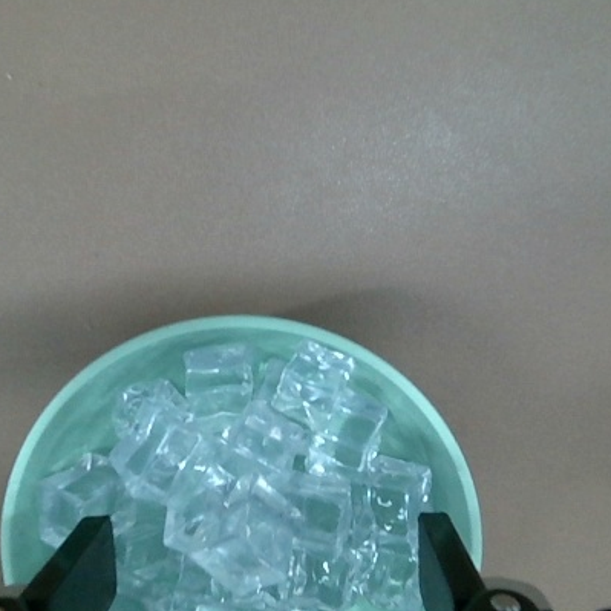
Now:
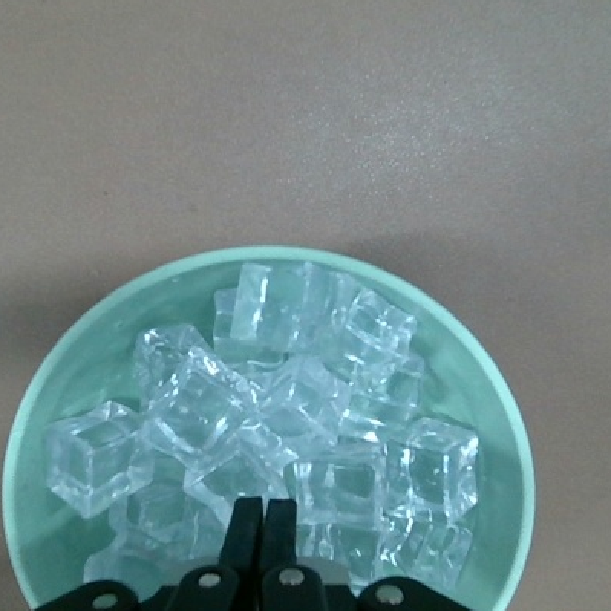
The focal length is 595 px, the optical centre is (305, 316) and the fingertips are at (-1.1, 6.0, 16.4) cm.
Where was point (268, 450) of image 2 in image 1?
[230, 495]
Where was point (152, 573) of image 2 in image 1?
[139, 609]
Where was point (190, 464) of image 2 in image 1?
[167, 505]
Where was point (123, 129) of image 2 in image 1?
[112, 198]
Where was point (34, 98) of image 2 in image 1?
[32, 171]
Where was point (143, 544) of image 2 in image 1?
[129, 582]
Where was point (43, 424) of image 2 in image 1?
[36, 478]
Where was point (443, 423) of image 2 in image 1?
[400, 461]
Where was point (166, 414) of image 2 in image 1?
[141, 465]
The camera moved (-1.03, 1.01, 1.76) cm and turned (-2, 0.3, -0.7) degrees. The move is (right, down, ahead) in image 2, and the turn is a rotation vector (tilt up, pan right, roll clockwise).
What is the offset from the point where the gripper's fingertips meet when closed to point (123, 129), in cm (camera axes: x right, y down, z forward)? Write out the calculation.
Same point in image 1: (112, 198)
Lens distortion: small
Corrected for the turn = (112, 198) rotated by (2, -0.3, 0.7) degrees = (109, 174)
Shift in y = 174 − 129 = 45 px
Pixels from centre = 174 − 316 = -142 px
Depth = (focal length × move down − pixels from centre × move ahead) / shift = (595 × 1.01 − (-142) × 1.76) / 45 = (600.95 − (-249.92)) / 45 = 850.87 / 45 = 18.9 cm
Right of the camera = (x − centre x) × depth / focal length = (123 − 305) × 18.9 / 595 = -5.8 cm
Down from the camera = (y − centre y) × depth / focal length = (129 − 316) × 18.9 / 595 = -5.9 cm
From the fingertips = (right, down, depth) − fingertips = (-5.8, -5.9, 18.9) − (-1.1, 6.0, 16.4) = (-4.7, -11.9, 2.5) cm
Between the fingers? no
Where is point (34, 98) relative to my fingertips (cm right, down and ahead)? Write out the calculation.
Same point in image 1: (32, 171)
Lens distortion: small
Corrected for the turn = (32, 171) rotated by (2, -0.3, 0.7) degrees = (28, 145)
Shift in y = 145 − 98 = 47 px
Pixels from centre = 145 − 316 = -171 px
Depth = (focal length × move down − pixels from centre × move ahead) / shift = (595 × 1.01 − (-171) × 1.76) / 47 = (600.95 − (-300.96)) / 47 = 901.91 / 47 = 19.2 cm
Right of the camera = (x − centre x) × depth / focal length = (34 − 305) × 19.2 / 595 = -8.7 cm
Down from the camera = (y − centre y) × depth / focal length = (98 − 316) × 19.2 / 595 = -7.0 cm
From the fingertips = (right, down, depth) − fingertips = (-8.7, -7.0, 19.2) − (-1.1, 6.0, 16.4) = (-7.6, -13.0, 2.8) cm
Between the fingers? no
